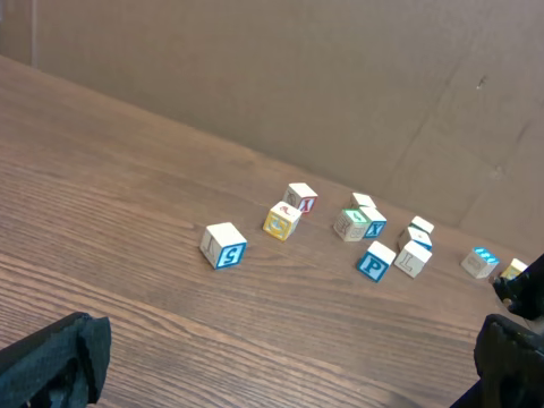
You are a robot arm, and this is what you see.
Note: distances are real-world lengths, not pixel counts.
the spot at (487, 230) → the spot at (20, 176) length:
69.4 cm
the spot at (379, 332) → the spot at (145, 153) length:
35.9 cm
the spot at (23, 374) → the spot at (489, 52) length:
61.8 cm
